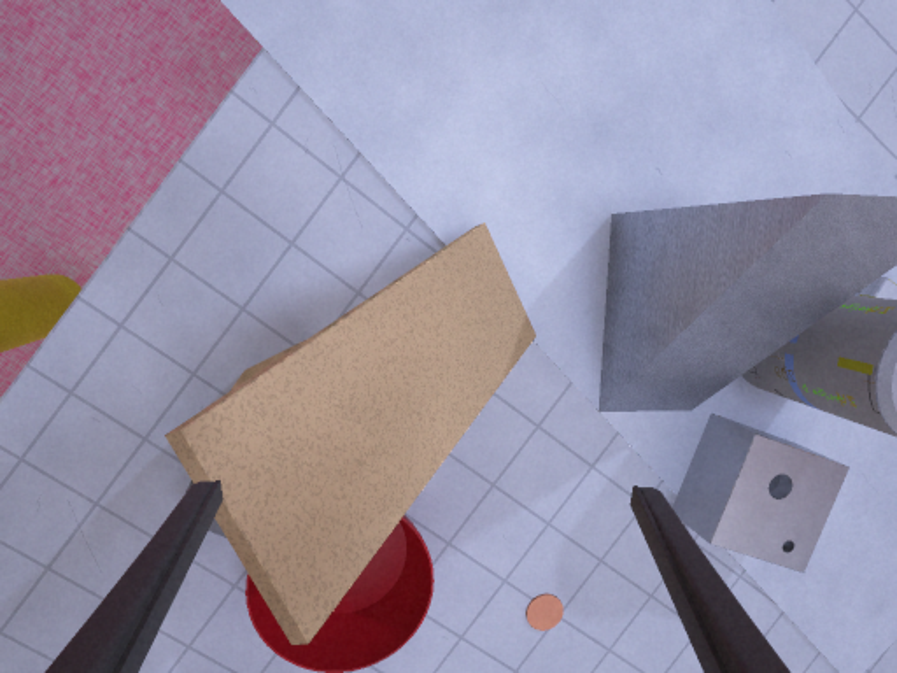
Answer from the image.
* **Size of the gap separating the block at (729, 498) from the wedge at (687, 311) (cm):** 1.4
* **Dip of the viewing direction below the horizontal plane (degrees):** 77
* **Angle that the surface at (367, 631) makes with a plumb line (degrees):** 16
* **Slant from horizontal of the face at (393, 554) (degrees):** 0
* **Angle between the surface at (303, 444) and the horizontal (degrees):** 53
